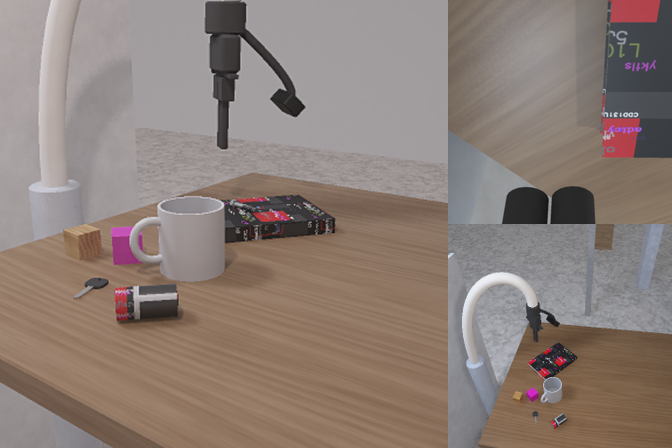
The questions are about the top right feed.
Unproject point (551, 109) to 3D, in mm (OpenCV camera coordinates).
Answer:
(-5, -2, 222)

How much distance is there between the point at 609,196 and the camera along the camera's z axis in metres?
0.291

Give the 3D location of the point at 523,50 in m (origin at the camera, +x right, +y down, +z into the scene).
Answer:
(-0.021, -0.035, 0.191)

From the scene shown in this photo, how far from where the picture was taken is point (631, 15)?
0.149 m

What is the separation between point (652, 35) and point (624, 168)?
5.28 inches

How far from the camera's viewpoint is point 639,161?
256 millimetres

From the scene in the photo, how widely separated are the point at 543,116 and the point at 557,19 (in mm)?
73

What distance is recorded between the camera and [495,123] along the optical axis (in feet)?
0.770

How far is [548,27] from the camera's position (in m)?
0.180

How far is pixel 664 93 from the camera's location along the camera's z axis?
17.9cm

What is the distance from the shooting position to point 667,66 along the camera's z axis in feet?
0.547

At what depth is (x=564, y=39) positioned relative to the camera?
18.5cm

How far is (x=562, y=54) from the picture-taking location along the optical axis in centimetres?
19.1

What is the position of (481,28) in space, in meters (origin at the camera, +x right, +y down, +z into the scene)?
(-0.042, -0.045, 0.183)
